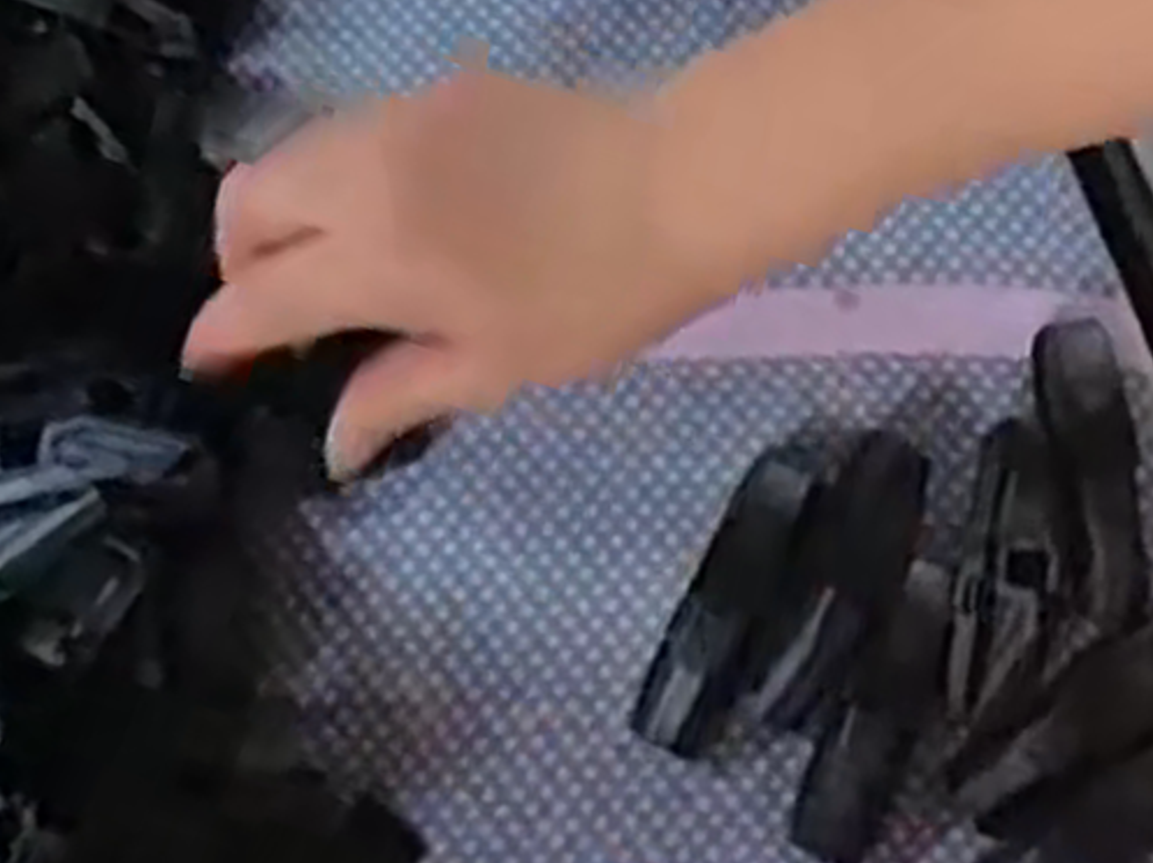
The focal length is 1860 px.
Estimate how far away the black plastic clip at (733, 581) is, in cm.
44.3
